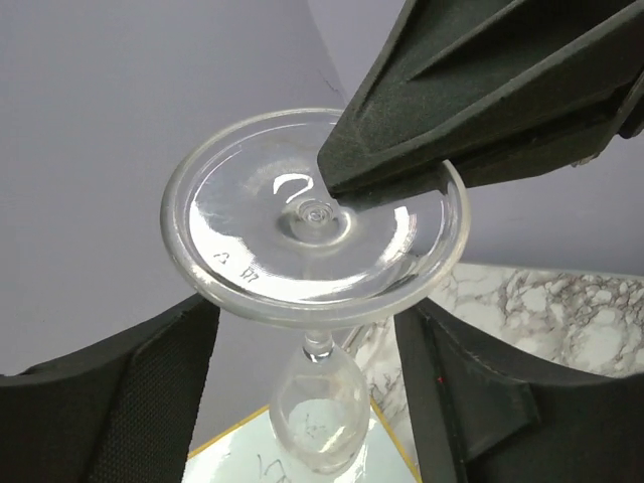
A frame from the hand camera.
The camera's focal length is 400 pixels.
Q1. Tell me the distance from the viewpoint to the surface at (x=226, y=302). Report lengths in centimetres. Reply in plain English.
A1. Depth: 8.2 centimetres.

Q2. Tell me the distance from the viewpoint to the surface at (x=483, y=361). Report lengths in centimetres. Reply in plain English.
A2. Depth: 7.8 centimetres.

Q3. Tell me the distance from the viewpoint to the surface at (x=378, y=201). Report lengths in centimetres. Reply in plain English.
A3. Depth: 10.2 centimetres.

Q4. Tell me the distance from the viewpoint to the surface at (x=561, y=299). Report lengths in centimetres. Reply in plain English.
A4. Depth: 64.5 centimetres.

